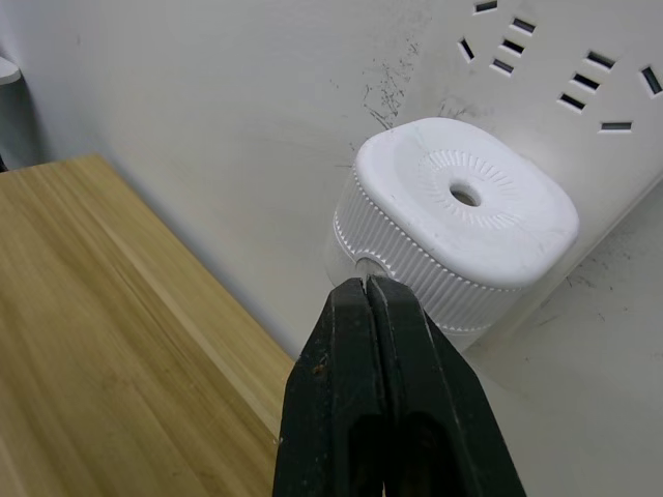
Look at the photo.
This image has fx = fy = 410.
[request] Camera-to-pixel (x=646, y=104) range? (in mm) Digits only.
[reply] 112
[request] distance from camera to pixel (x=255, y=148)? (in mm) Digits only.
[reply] 300
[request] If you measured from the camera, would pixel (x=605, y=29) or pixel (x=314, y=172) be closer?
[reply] pixel (x=605, y=29)
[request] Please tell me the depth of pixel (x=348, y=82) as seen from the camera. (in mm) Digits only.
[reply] 213
